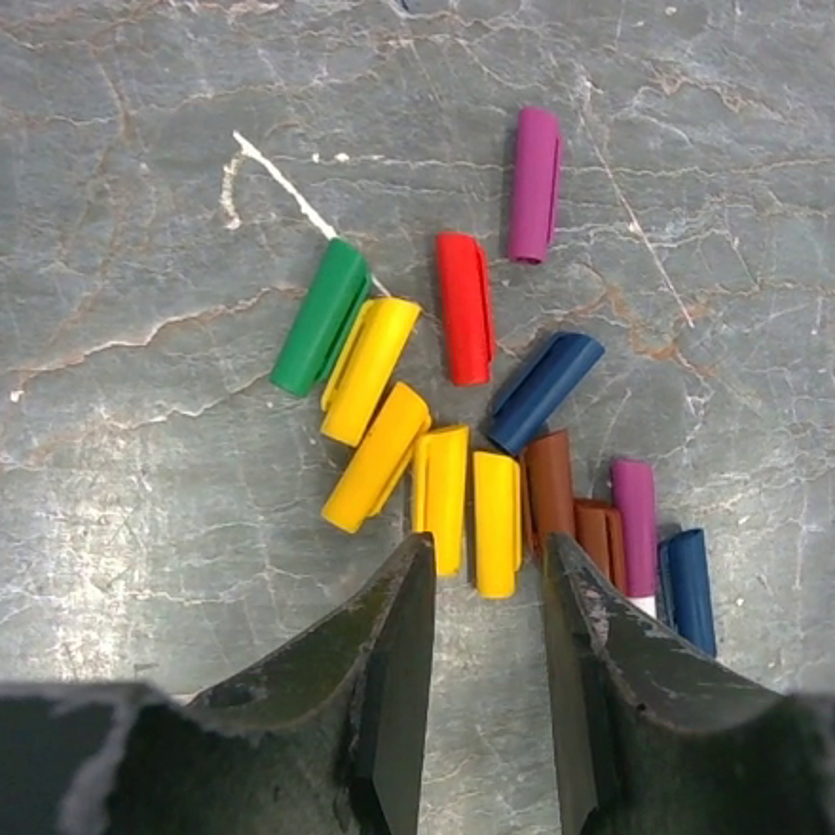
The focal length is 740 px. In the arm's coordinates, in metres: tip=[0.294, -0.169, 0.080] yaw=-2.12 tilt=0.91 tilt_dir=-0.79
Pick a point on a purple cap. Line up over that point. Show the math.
Purple cap: at (534, 185)
Going straight down, the gripper lands at: (427, 523)
Gap right in the image ≈ 0.029 m
Gap up in the image ≈ 0.094 m
Image right, in the arm's axes = (cos(yaw), sin(yaw)) = (cos(-2.12), sin(-2.12)) = (-0.522, -0.853)
Image up, in the arm's axes = (-sin(yaw), cos(yaw)) = (0.853, -0.522)
Move = gap right × image right + gap up × image up = 0.029 × (-0.522, -0.853) + 0.094 × (0.853, -0.522) = (0.065, -0.074) m
New position = tip + move = (0.294, -0.169) + (0.065, -0.074) = (0.359, -0.243) m
Distance to move = √(0.065² + (-0.074)²) = 0.098 m
Already lined up (within 0.02 m)? 0.098 ≥ 0.02, so no
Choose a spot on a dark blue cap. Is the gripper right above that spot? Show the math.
Dark blue cap: at (543, 391)
Going straight down, the gripper lands at: (427, 523)
Gap right in the image ≈ 0.033 m
Gap up in the image ≈ 0.036 m
Image right, in the arm's axes = (cos(yaw), sin(yaw)) = (cos(-2.12), sin(-2.12)) = (-0.522, -0.853)
Image up, in the arm's axes = (-sin(yaw), cos(yaw)) = (0.853, -0.522)
Move = gap right × image right + gap up × image up = 0.033 × (-0.522, -0.853) + 0.036 × (0.853, -0.522) = (0.013, -0.047) m
New position = tip + move = (0.294, -0.169) + (0.013, -0.047) = (0.307, -0.216) m
Distance to move = √(0.013² + (-0.047)²) = 0.049 m
Lined up (within 0.02 m)? 0.049 ≥ 0.02, so no
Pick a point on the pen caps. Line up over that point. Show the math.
Pen caps: at (496, 522)
Going straight down, the gripper lands at: (427, 523)
Gap right in the image ≈ 0.019 m
Gap up in the image ≈ -0.001 m
Image right, in the arm's axes = (cos(yaw), sin(yaw)) = (cos(-2.12), sin(-2.12)) = (-0.522, -0.853)
Image up, in the arm's axes = (-sin(yaw), cos(yaw)) = (0.853, -0.522)
Move = gap right × image right + gap up × image up = 0.019 × (-0.522, -0.853) + (-0.001) × (0.853, -0.522) = (-0.011, -0.016) m
New position = tip + move = (0.294, -0.169) + (-0.011, -0.016) = (0.283, -0.185) m
Distance to move = √((-0.011)² + (-0.016)²) = 0.019 m
Already lined up (within 0.02 m)? 0.019 < 0.02, so yes
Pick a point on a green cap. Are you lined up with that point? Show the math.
Green cap: at (323, 315)
Going straight down, the gripper lands at: (427, 523)
Gap right in the image ≈ -0.028 m
Gap up in the image ≈ 0.054 m
Image right, in the arm's axes = (cos(yaw), sin(yaw)) = (cos(-2.12), sin(-2.12)) = (-0.522, -0.853)
Image up, in the arm's axes = (-sin(yaw), cos(yaw)) = (0.853, -0.522)
Move = gap right × image right + gap up × image up = -0.028 × (-0.522, -0.853) + 0.054 × (0.853, -0.522) = (0.061, -0.004) m
New position = tip + move = (0.294, -0.169) + (0.061, -0.004) = (0.355, -0.173) m
Distance to move = √(0.061² + (-0.004)²) = 0.061 m
Lined up (within 0.02 m)? 0.061 ≥ 0.02, so no
